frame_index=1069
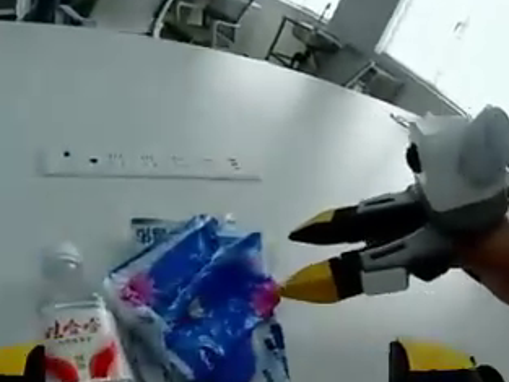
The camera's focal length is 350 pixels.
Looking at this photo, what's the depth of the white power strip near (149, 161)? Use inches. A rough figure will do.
About 16 inches
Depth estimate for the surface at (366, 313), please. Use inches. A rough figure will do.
About 14 inches
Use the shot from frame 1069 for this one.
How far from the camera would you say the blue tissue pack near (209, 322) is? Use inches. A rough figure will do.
About 10 inches
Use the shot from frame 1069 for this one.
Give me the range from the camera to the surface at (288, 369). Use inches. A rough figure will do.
About 10 inches
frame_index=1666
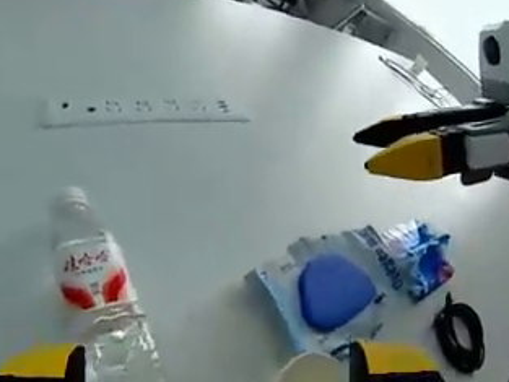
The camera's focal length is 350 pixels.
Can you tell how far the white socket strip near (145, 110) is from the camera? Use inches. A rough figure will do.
About 17 inches
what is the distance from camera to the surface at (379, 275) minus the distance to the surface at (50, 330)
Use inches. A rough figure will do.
About 7 inches
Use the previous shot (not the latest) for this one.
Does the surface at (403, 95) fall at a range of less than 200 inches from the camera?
Yes
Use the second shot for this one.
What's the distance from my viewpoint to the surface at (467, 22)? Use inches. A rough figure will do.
About 72 inches
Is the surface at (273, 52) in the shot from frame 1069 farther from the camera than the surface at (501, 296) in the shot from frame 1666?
Yes
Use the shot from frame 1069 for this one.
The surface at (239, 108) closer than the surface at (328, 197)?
No
